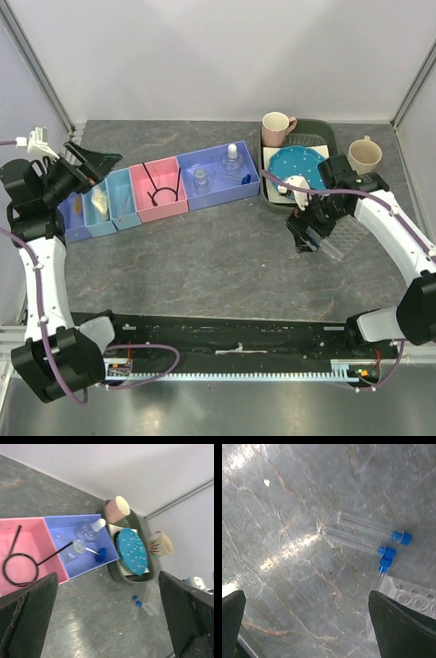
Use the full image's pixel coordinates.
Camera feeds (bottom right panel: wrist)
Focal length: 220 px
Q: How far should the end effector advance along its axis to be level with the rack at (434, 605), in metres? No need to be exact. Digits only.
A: 0.05
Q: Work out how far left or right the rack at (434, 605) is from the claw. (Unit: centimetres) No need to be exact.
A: right: 16
